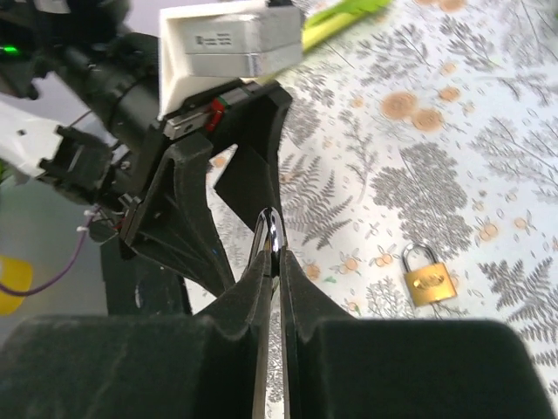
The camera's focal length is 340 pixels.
Given the spot at (496, 109) and the spot at (177, 214), return the one closer to the camera. Answer in a sentence. Comparing how far the spot at (496, 109) and the spot at (177, 214) are from the camera, the nearer is the spot at (177, 214).
Given the spot at (153, 105) and the spot at (227, 248), return the one closer to the camera. Answer in a sentence. Comparing how far the spot at (153, 105) and the spot at (227, 248) are from the camera, the nearer is the spot at (153, 105).
Given the spot at (10, 183) and the spot at (111, 307), return the one closer to the camera. Answer in a sentence. Comparing how far the spot at (10, 183) and the spot at (111, 307) are from the camera, the nearer is the spot at (111, 307).
How far is the spot at (109, 196) from where the picture was taken? Measure in millimetres. No need to be exact. Tell me briefly. The spot at (109, 196) sits 490 mm from the camera.
